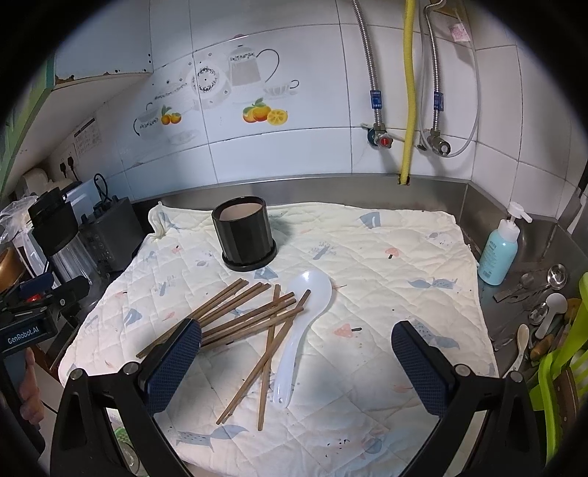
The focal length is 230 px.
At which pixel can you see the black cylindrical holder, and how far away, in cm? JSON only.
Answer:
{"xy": [244, 237], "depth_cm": 38.3}

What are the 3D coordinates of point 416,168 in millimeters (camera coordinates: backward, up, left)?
(-446, 198, -283)

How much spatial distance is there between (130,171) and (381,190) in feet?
2.326

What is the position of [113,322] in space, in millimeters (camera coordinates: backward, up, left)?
(-329, -140, 367)

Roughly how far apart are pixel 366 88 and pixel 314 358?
50.1cm

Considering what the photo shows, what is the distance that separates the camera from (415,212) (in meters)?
0.463

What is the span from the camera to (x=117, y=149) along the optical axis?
0.474 m

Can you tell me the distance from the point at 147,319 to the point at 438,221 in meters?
0.643

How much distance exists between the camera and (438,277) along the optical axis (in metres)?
0.336

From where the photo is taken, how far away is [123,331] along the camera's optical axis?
0.314 meters

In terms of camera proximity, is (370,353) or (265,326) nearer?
(370,353)

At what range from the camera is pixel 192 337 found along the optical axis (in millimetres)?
96

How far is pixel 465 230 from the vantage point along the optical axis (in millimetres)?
457

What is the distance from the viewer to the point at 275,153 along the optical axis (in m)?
0.475

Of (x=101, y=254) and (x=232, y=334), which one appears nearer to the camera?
(x=232, y=334)

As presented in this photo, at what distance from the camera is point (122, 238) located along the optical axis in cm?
46.8

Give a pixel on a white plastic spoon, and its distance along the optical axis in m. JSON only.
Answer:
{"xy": [300, 319], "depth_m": 0.317}

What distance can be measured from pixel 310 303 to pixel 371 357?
0.124 metres

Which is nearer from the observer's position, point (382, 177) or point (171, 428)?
point (171, 428)

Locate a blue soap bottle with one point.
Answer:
(502, 253)

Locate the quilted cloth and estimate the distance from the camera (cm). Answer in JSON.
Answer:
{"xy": [386, 264], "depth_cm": 38.9}
